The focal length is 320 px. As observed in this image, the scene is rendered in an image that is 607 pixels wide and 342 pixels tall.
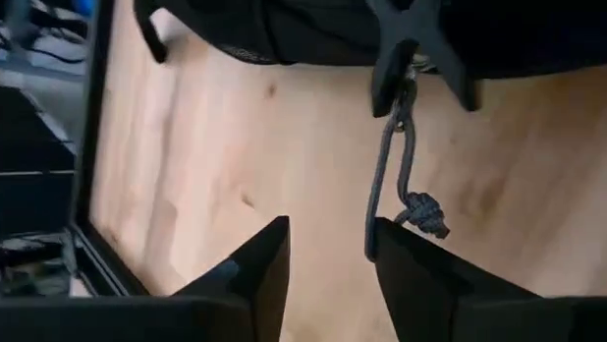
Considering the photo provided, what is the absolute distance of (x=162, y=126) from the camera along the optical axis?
13.92 inches

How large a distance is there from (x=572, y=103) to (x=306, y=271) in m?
0.182

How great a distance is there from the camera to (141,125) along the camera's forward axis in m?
0.382

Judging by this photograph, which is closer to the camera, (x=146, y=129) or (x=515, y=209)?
(x=515, y=209)

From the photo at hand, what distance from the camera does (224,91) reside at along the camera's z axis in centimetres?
28.7

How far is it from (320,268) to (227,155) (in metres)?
0.131

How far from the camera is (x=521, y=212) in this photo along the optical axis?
0.152 meters

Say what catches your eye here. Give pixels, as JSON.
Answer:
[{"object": "zipper-pull cord", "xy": [395, 183]}]

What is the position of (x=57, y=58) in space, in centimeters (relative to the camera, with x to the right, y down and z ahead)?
(-194.4, -88.7, 249.6)

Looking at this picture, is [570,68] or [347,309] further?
[347,309]

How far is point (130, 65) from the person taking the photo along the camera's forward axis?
40.0 centimetres

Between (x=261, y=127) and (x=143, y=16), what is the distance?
0.182 metres

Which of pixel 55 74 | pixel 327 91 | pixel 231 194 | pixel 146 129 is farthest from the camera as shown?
pixel 55 74

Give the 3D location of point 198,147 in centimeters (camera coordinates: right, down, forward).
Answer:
(-10.3, -2.3, 31.2)

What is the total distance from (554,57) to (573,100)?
2.1cm

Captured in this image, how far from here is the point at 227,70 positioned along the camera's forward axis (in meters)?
0.284

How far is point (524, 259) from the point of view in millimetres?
152

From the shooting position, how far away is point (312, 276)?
229mm
